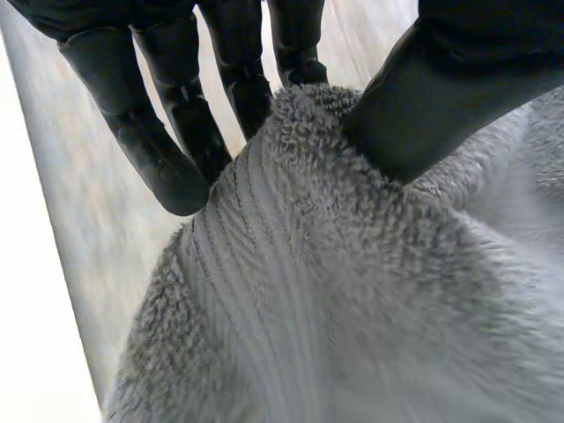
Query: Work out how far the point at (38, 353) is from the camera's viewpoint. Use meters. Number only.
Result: 0.45
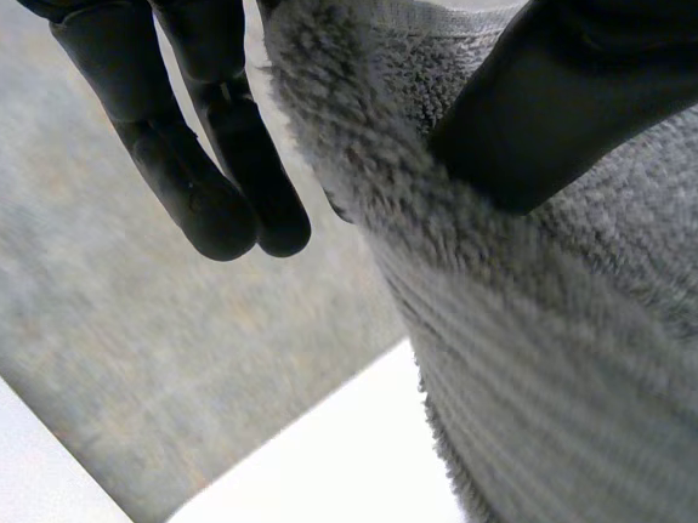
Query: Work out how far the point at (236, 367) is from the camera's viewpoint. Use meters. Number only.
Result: 0.61
